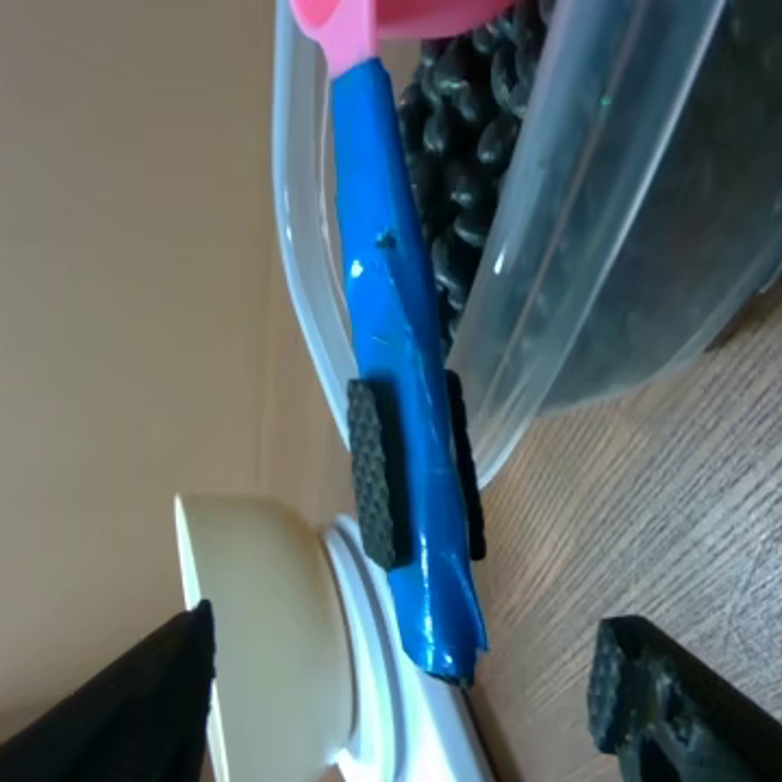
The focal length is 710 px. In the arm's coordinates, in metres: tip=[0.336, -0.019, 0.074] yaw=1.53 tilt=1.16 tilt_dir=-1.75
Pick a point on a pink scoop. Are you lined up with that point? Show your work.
Pink scoop: pixel (357, 31)
Spot straight below the gripper: (436, 642)
Offset right in the image ≈ -0.027 m
Offset up in the image ≈ 0.080 m
Image right, in the arm's axes = (cos(yaw), sin(yaw)) = (cos(1.53), sin(1.53)) = (0.041, 0.999)
Image up, in the arm's axes = (-sin(yaw), cos(yaw)) = (-0.999, 0.041)
Move = offset right × image right + offset up × image up = -0.027 × (0.041, 0.999) + 0.080 × (-0.999, 0.041) = (-0.081, -0.024) m
New position = tip + move = (0.336, -0.019) + (-0.081, -0.024) = (0.255, -0.043) m
Distance to move = √((-0.081)² + (-0.024)²) = 0.084 m
Lined up (within 0.02 m)? 0.084 ≥ 0.02, so no
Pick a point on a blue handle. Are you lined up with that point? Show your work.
Blue handle: pixel (389, 283)
Spot straight below the gripper: (436, 642)
Offset right in the image ≈ -0.014 m
Offset up in the image ≈ 0.047 m
Image right, in the arm's axes = (cos(yaw), sin(yaw)) = (cos(1.53), sin(1.53)) = (0.041, 0.999)
Image up, in the arm's axes = (-sin(yaw), cos(yaw)) = (-0.999, 0.041)
Move = offset right × image right + offset up × image up = -0.014 × (0.041, 0.999) + 0.047 × (-0.999, 0.041) = (-0.048, -0.012) m
New position = tip + move = (0.336, -0.019) + (-0.048, -0.012) = (0.288, -0.031) m
Distance to move = √((-0.048)² + (-0.012)²) = 0.049 m
Lined up (within 0.02 m)? 0.049 ≥ 0.02, so no
